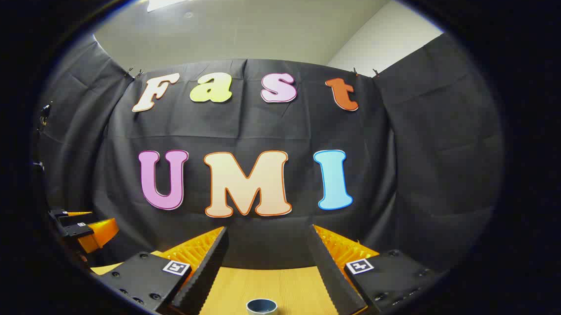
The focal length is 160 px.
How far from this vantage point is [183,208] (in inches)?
21.71

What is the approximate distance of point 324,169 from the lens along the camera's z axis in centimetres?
67.8

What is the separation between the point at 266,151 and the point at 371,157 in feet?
1.778

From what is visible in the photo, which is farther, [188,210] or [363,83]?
[363,83]

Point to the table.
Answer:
[294,293]

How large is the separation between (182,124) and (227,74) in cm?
42.6

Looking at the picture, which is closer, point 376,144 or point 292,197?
point 292,197

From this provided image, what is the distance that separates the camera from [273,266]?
548mm

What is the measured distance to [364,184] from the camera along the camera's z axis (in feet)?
2.215

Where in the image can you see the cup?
[262,309]

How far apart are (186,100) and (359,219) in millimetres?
1097

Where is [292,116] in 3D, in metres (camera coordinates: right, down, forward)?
(0.062, -0.235, 0.768)

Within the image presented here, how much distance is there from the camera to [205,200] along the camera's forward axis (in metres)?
0.576

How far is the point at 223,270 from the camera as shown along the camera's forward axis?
50.9 centimetres

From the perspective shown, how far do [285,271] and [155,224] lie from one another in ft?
2.173

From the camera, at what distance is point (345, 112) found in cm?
82.5

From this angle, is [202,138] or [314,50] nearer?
[202,138]

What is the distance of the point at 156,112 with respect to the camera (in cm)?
61.3

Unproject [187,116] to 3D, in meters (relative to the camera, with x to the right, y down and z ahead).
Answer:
(-0.451, -0.233, 0.655)
